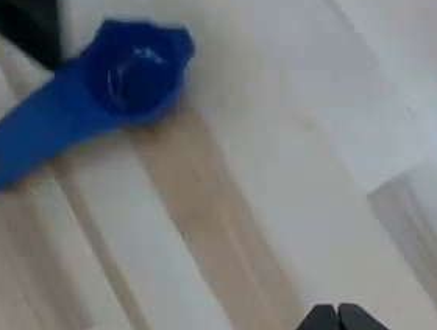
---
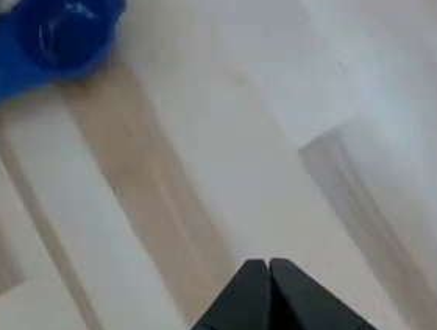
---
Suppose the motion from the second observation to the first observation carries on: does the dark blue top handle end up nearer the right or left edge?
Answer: Right.
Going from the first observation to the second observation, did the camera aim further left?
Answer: No.
